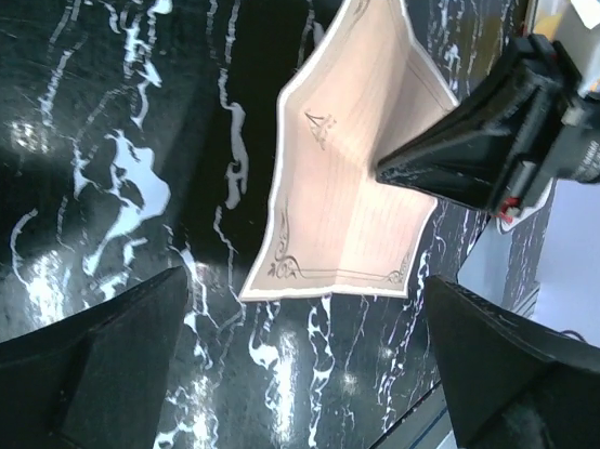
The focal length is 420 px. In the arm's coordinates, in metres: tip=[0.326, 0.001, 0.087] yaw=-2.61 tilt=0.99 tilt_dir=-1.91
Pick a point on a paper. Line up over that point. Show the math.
Paper: at (343, 232)
Going straight down, the gripper lands at: (179, 235)
Offset right in the image ≈ 0.128 m
Offset up in the image ≈ -0.028 m
Image right, in the arm's axes = (cos(yaw), sin(yaw)) = (cos(-2.61), sin(-2.61)) = (-0.862, -0.507)
Image up, in the arm's axes = (-sin(yaw), cos(yaw)) = (0.507, -0.862)
Move = offset right × image right + offset up × image up = 0.128 × (-0.862, -0.507) + (-0.028) × (0.507, -0.862) = (-0.125, -0.041) m
Target = tip + move = (0.326, 0.001) + (-0.125, -0.041) = (0.201, -0.040) m
Length of the move = √((-0.125)² + (-0.041)²) = 0.132 m
Lined up already (within 0.02 m)? 0.132 ≥ 0.02, so no
